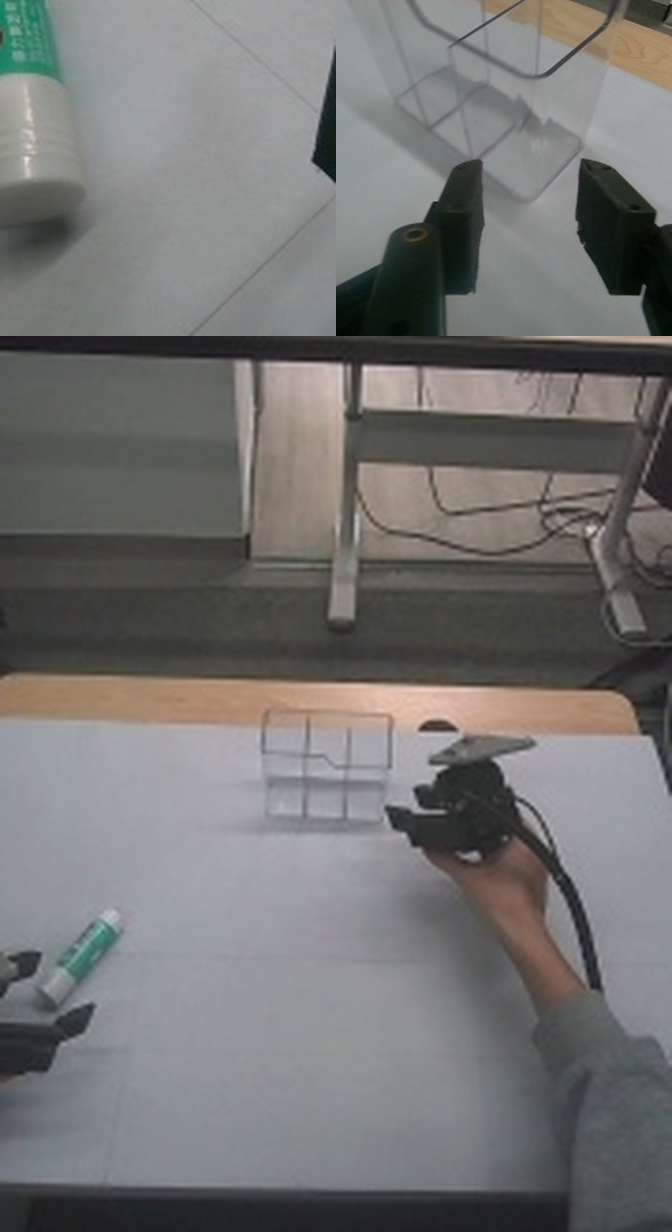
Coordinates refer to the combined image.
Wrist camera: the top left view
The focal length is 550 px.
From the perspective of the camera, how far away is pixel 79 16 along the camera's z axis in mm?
151

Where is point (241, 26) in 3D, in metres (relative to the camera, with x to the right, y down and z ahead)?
(0.020, -0.040, 0.157)

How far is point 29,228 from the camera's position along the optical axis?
0.412 feet

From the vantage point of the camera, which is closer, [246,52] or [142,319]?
[142,319]

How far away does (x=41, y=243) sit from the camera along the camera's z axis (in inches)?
4.91

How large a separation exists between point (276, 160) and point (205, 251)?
0.030 metres

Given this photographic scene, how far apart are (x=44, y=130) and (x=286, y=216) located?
0.062 m

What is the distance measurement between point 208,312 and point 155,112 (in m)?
0.050

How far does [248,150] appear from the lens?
142 mm

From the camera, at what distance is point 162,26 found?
0.154 metres

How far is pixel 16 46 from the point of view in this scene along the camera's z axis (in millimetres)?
116

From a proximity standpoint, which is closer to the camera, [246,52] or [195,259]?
[195,259]

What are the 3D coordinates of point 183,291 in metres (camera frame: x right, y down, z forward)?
(0.003, 0.027, 0.125)

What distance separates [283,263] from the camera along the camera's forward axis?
132 millimetres

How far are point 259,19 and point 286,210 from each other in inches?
2.27

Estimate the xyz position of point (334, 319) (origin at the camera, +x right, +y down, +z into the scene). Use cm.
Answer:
(3.6, 3.3, 12.9)

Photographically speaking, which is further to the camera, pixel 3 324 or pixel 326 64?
pixel 326 64

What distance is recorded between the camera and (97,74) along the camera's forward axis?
0.474ft

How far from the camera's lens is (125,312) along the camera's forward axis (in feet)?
0.399
